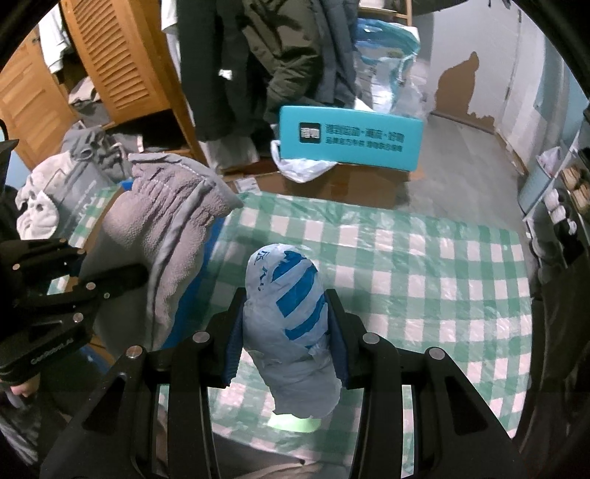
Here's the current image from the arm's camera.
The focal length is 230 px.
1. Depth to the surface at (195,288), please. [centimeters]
32.4 centimeters
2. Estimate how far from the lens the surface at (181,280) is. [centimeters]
15.3 centimeters
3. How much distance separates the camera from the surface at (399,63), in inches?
13.0 inches
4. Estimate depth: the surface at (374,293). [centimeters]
31.2 centimeters
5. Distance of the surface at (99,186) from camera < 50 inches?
Yes
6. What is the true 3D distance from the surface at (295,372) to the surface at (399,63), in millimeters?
550 millimeters
